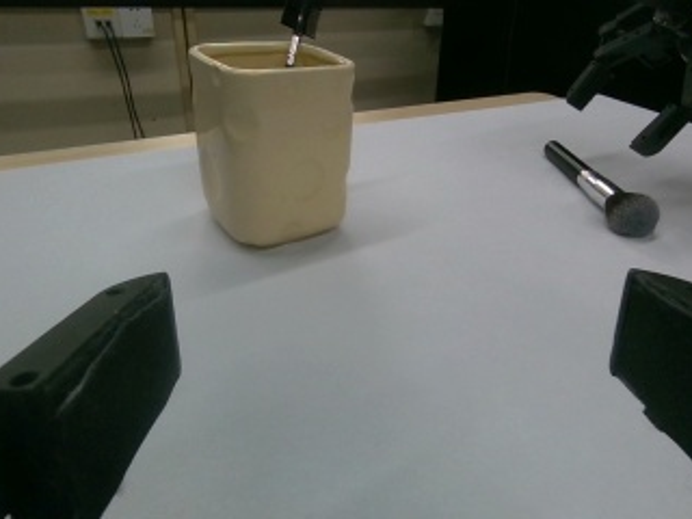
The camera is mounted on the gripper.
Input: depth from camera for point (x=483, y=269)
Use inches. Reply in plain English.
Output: 11.6 in or so.
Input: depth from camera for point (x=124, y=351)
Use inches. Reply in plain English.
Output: 2.9 in or so.
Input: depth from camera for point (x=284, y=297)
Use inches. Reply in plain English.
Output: 10.3 in or so.
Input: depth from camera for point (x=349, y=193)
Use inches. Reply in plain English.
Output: 14.7 in or so.
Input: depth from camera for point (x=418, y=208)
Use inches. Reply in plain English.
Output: 14.2 in or so.
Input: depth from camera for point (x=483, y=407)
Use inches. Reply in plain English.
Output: 8.1 in or so.
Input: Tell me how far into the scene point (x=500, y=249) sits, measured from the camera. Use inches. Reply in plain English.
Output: It's about 12.5 in away.
